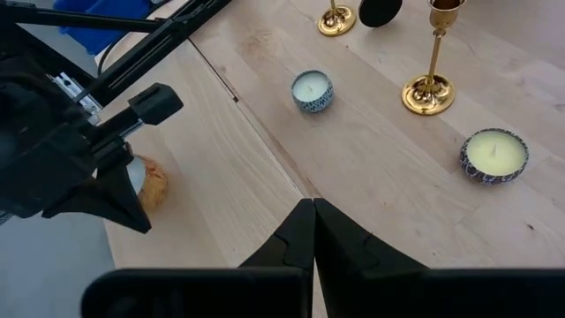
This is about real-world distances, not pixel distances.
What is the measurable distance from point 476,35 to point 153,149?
1.529 ft

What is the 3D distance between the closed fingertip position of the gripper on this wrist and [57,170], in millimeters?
147

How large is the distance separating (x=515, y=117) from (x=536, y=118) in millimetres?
21

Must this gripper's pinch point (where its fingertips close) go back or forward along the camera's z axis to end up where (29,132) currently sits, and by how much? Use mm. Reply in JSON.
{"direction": "forward", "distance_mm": 41}

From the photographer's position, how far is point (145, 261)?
281mm

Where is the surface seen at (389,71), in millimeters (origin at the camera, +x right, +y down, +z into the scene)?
(160, -137, 433)

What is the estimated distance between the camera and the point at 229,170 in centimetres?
28.7

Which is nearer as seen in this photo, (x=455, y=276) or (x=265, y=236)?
(x=455, y=276)

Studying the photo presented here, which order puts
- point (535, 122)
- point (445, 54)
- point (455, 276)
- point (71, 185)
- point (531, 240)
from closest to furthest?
point (455, 276) < point (71, 185) < point (531, 240) < point (535, 122) < point (445, 54)

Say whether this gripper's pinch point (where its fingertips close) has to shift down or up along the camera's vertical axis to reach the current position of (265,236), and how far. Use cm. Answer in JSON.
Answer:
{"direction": "down", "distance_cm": 4.7}

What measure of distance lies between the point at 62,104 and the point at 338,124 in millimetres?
334

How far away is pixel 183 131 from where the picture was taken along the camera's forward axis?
0.326 metres

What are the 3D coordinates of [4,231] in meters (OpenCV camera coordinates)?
(-1.800, 0.455, 1.829)

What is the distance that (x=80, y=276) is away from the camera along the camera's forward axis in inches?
59.21

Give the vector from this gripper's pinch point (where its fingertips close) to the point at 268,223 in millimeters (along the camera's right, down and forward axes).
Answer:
(-24, 37, 143)

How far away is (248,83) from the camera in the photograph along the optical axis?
0.521 meters

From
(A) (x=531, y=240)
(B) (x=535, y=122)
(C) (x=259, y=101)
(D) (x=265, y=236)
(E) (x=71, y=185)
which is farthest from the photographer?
(C) (x=259, y=101)

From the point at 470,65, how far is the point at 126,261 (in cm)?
49.2

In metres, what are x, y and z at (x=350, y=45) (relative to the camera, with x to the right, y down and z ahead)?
(0.110, -0.193, 0.475)

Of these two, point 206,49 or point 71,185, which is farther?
point 206,49

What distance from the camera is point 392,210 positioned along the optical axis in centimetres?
36.1

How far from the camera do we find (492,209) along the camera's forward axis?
32.4 centimetres

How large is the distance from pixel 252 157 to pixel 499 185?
0.946 feet

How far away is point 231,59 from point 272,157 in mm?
355

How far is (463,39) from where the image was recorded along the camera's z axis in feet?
1.350

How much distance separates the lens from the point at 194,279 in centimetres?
3.5
